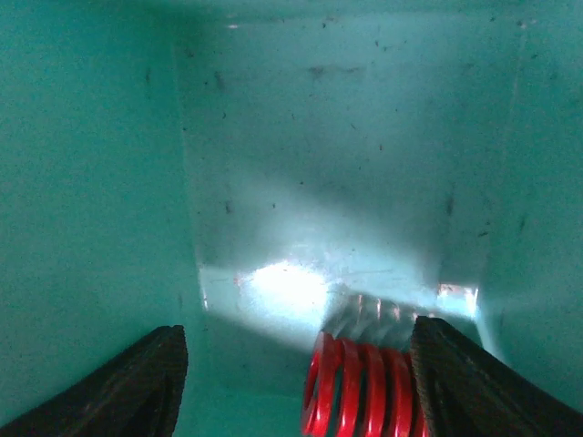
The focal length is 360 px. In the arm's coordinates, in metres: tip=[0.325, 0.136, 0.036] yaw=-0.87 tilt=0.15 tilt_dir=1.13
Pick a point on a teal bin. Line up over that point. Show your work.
Teal bin: at (225, 168)
Spot straight below the gripper: (297, 297)
Error right in the picture ≈ -0.021 m
Error up in the picture ≈ 0.042 m
Picture right, in the arm's axes = (cos(yaw), sin(yaw)) = (cos(-0.87), sin(-0.87)) = (0.645, -0.764)
Picture up, in the arm's axes = (-sin(yaw), cos(yaw)) = (0.764, 0.645)
Move = error right × picture right + error up × picture up = -0.021 × (0.645, -0.764) + 0.042 × (0.764, 0.645) = (0.019, 0.043) m
Goal = tip + move = (0.325, 0.136) + (0.019, 0.043) = (0.344, 0.179) m
Distance to move = √(0.019² + 0.043²) = 0.047 m
Already lined up (within 0.02 m)? 0.047 ≥ 0.02, so no
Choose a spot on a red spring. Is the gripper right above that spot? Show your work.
Red spring: at (389, 409)
Spot straight below the gripper: (297, 297)
Error right in the picture ≈ 0.027 m
Error up in the picture ≈ -0.021 m
Picture right, in the arm's axes = (cos(yaw), sin(yaw)) = (cos(-0.87), sin(-0.87)) = (0.645, -0.764)
Picture up, in the arm's axes = (-sin(yaw), cos(yaw)) = (0.764, 0.645)
Move = error right × picture right + error up × picture up = 0.027 × (0.645, -0.764) + (-0.021) × (0.764, 0.645) = (0.001, -0.034) m
Goal = tip + move = (0.325, 0.136) + (0.001, -0.034) = (0.326, 0.102) m
Distance to move = √(0.001² + (-0.034)²) = 0.034 m
Lined up (within 0.02 m)? 0.034 ≥ 0.02, so no
